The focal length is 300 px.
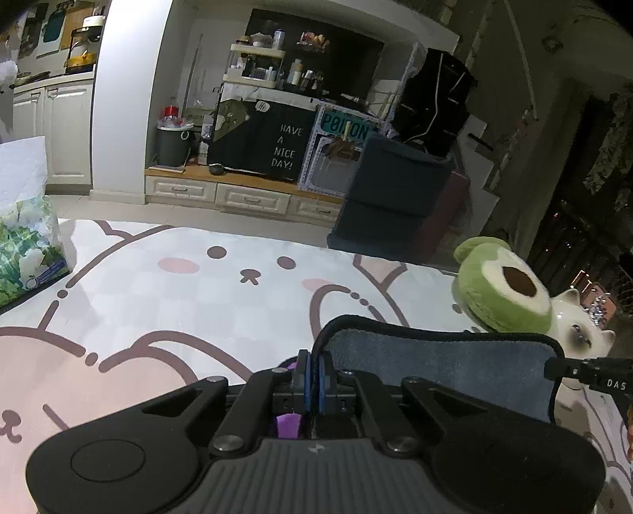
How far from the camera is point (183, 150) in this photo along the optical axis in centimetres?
164.4

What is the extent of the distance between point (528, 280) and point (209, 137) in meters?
1.863

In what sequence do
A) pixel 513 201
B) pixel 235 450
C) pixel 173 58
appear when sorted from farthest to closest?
pixel 513 201
pixel 173 58
pixel 235 450

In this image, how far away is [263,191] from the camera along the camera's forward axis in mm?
1816

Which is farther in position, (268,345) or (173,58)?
(173,58)

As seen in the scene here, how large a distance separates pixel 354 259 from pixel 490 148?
6.671 ft

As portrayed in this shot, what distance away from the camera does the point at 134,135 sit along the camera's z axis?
1396mm

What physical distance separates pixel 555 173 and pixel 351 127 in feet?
6.866

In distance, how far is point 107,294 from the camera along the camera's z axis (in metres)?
0.251

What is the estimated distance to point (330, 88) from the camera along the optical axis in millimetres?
1757

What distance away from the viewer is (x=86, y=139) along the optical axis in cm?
132.2

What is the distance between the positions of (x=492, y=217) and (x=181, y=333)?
3.084 metres

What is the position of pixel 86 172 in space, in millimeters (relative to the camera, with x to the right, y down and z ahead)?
(-1594, -809, 1480)

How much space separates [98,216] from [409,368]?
6.592 ft

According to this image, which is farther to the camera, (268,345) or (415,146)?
(415,146)

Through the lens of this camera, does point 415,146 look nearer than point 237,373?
No

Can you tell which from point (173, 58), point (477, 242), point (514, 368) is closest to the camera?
point (514, 368)

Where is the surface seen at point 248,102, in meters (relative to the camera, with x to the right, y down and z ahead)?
(-0.410, -1.133, 1.505)

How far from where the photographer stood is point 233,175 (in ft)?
5.841

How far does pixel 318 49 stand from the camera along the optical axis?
1.336 meters

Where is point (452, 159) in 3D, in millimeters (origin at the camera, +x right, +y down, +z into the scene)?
(954, -908, 1774)

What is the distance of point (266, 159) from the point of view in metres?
1.765

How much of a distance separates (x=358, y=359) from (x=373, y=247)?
1061 millimetres
